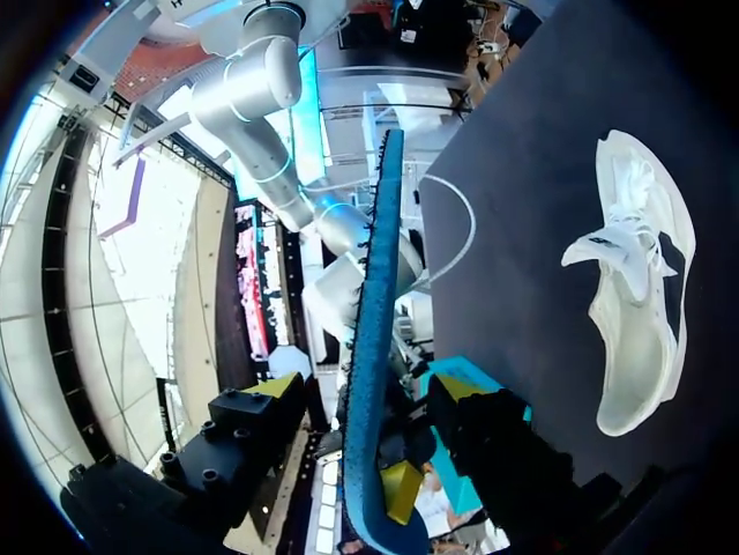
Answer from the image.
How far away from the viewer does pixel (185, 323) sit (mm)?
4284 millimeters

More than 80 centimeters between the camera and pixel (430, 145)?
yes

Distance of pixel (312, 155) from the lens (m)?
1.415 meters

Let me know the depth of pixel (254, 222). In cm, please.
610.2 centimeters

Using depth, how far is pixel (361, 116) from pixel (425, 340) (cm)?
324.2 centimeters

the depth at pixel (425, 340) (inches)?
99.7 inches

